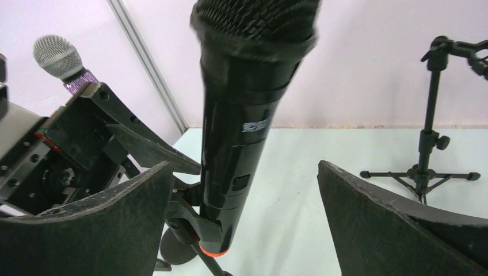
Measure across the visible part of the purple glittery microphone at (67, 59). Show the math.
Actual span ~ 4.7 cm
Edge pixels: (53, 76), (76, 50)
Apparent span = sqrt((76 - 53)**2 + (76 - 50)**2) = 35 px
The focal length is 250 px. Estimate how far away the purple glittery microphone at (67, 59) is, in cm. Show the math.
Depth = focal length * actual span / apparent span = 250 * 4.7 / 35 = 33.6 cm
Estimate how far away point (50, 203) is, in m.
0.185
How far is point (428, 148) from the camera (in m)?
0.382
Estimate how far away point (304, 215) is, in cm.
50.9
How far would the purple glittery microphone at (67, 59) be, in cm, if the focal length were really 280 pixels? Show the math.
Depth = focal length * actual span / apparent span = 280 * 4.7 / 35 = 37.6 cm
